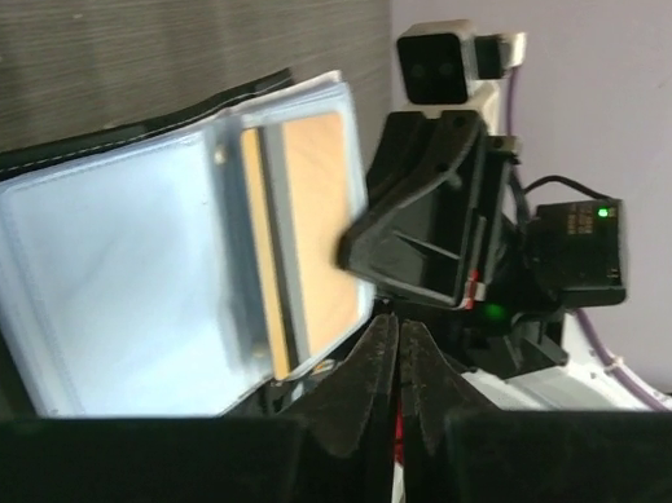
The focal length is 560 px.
Q1. How far does the hand have to reach forward to get level with the holder at pixel column 102, row 268? No need to be exact.
A1. 5 mm.

Q2. Give the horizontal offset in the image from the fingertips to the holder at pixel column 102, row 268. No need to be exact.
A2. 73 mm left.

